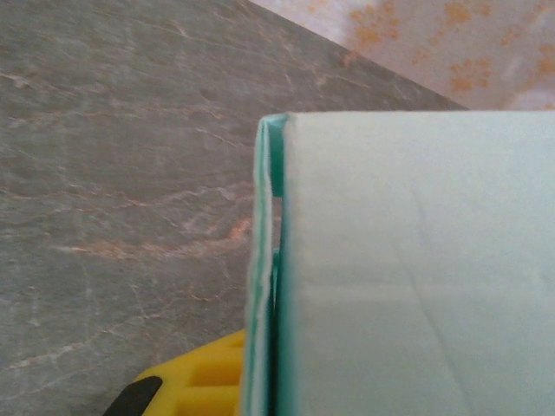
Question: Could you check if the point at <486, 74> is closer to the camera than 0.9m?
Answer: Yes

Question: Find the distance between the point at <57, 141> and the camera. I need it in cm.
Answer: About 20.0cm

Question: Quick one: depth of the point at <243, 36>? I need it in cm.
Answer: About 32.7cm

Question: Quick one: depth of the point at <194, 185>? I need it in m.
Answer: About 0.223m

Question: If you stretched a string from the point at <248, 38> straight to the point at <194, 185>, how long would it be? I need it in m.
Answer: About 0.185m

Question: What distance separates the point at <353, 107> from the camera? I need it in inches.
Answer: About 13.5in

